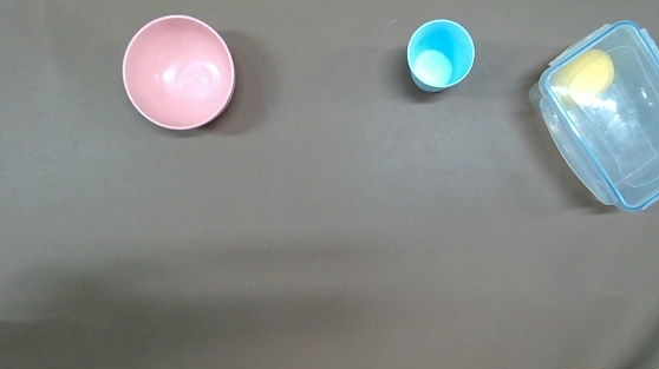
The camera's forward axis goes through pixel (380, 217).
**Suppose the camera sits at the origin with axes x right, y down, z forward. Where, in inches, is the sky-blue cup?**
(3.1, -8.6, 22.9)

